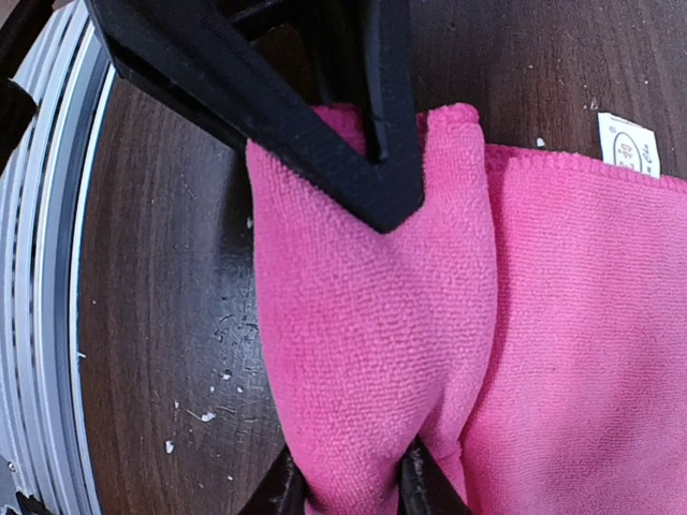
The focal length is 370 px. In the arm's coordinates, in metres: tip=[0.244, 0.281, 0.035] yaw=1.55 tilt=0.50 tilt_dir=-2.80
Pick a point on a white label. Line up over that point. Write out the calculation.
White label: pixel (628, 144)
Where the gripper would land: (354, 450)
Gap right in the image ~ 0.097 m
Gap up in the image ~ 0.092 m
Image right, in the arm's axes = (cos(yaw), sin(yaw)) = (cos(1.55), sin(1.55)) = (0.021, 1.000)
Image up, in the arm's axes = (-sin(yaw), cos(yaw)) = (-1.000, 0.021)
Move = gap right * image right + gap up * image up = 0.097 * (0.021, 1.000) + 0.092 * (-1.000, 0.021) = (-0.090, 0.099) m
New position = tip + move = (0.244, 0.281) + (-0.090, 0.099) = (0.154, 0.380) m
Length of the move = sqrt((-0.090)**2 + 0.099**2) = 0.134 m
Already lined up (within 0.02 m)? 0.134 >= 0.02, so no
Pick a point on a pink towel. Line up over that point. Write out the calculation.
Pink towel: pixel (507, 329)
Where the gripper would land: (354, 450)
Gap right in the image ~ 0.043 m
Gap up in the image ~ 0.032 m
Image right, in the arm's axes = (cos(yaw), sin(yaw)) = (cos(1.55), sin(1.55)) = (0.021, 1.000)
Image up, in the arm's axes = (-sin(yaw), cos(yaw)) = (-1.000, 0.021)
Move = gap right * image right + gap up * image up = 0.043 * (0.021, 1.000) + 0.032 * (-1.000, 0.021) = (-0.031, 0.044) m
New position = tip + move = (0.244, 0.281) + (-0.031, 0.044) = (0.213, 0.325) m
Length of the move = sqrt((-0.031)**2 + 0.044**2) = 0.054 m
Already lined up (within 0.02 m)? 0.054 >= 0.02, so no
